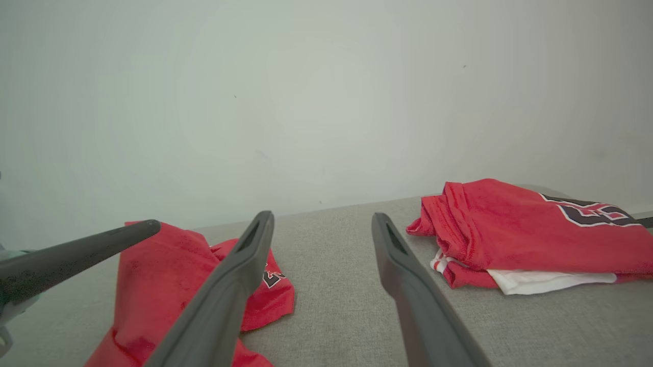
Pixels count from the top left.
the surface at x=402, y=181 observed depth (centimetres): 68.9
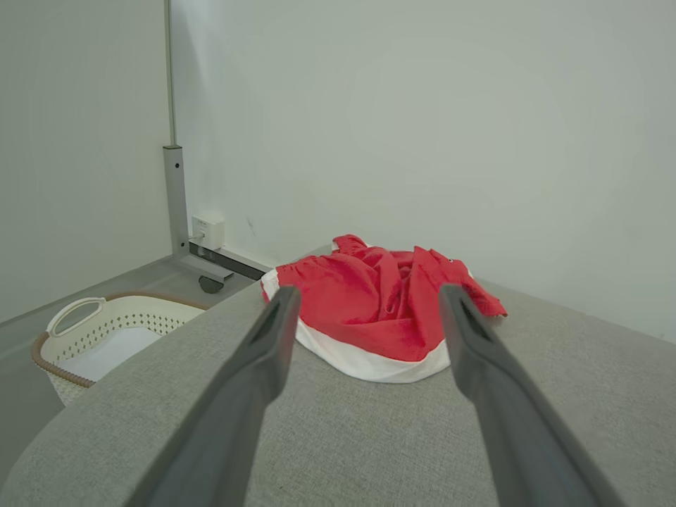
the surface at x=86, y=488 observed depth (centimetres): 19.2
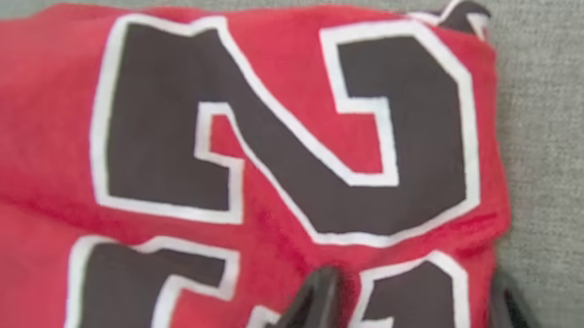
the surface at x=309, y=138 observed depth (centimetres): 10.7
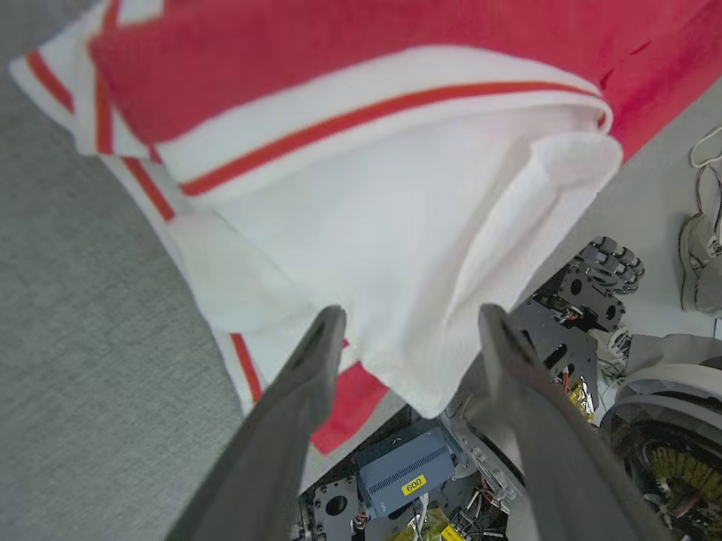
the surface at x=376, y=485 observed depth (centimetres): 39.1
